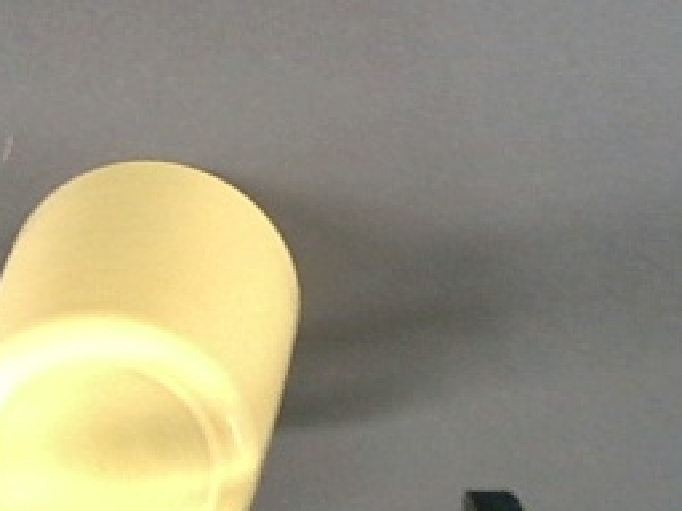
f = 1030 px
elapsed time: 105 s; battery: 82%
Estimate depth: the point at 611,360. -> 27.3 cm, roughly.
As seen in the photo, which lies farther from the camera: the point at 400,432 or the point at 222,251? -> Looks like the point at 400,432.
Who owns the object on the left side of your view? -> Can't tell from the photo
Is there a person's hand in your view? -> No, there isn't a hand in view.
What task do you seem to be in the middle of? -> Possibly reaching for a cup
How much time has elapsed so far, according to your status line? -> 105 s
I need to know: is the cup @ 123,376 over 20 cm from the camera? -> nope
